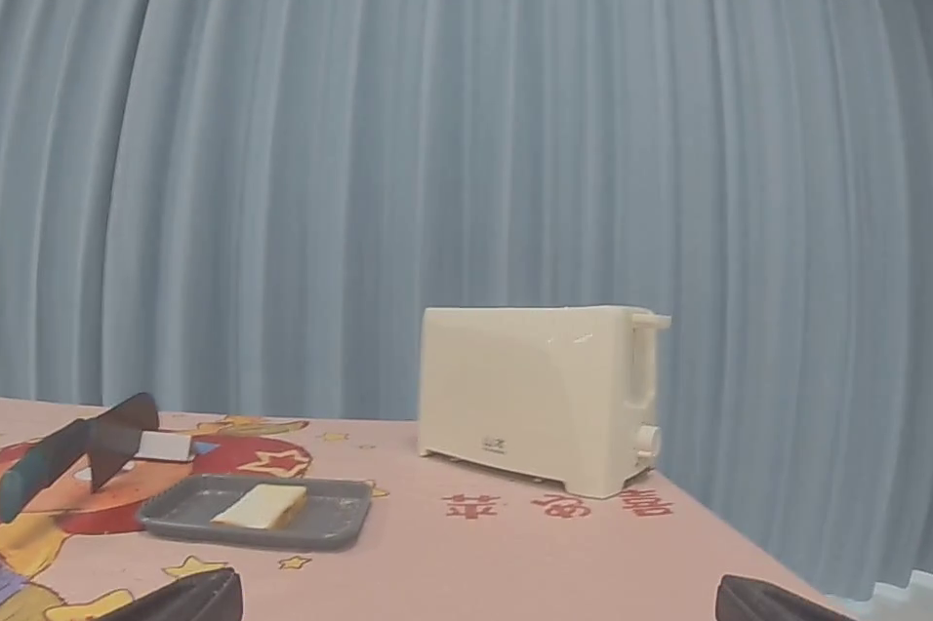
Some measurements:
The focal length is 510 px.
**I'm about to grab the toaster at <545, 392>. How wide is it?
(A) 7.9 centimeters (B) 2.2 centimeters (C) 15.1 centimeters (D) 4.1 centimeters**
(C)

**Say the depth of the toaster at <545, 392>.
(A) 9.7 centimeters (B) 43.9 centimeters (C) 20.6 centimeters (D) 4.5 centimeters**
(B)

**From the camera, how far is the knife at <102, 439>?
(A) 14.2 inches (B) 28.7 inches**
(A)

